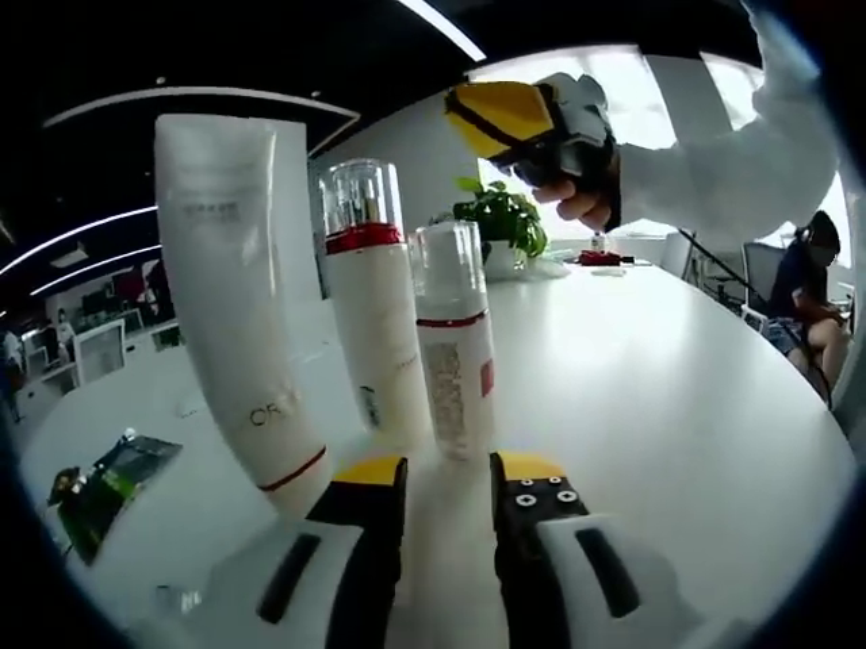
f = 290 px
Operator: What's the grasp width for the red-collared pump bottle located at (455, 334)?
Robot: roughly 3.2 cm
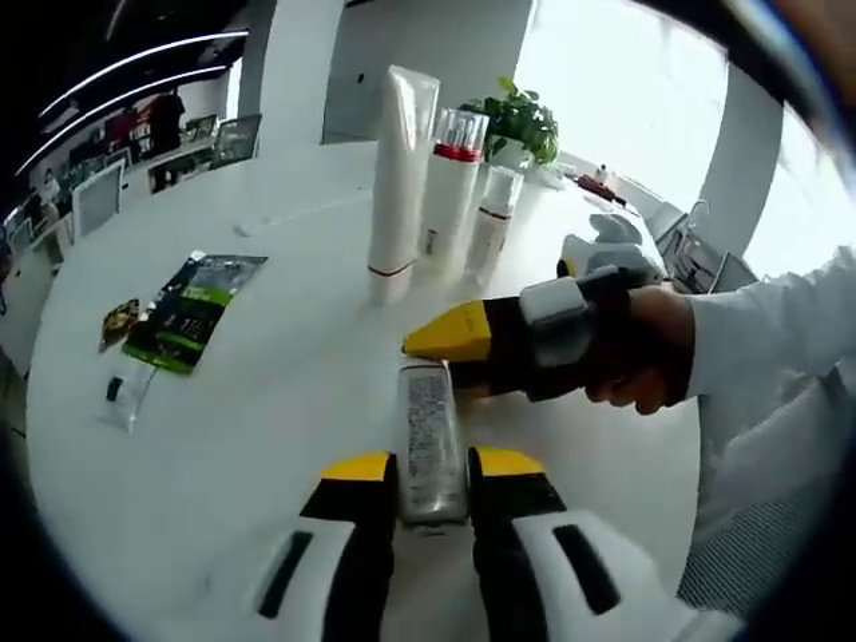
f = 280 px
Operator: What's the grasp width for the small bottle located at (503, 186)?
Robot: roughly 2.9 cm
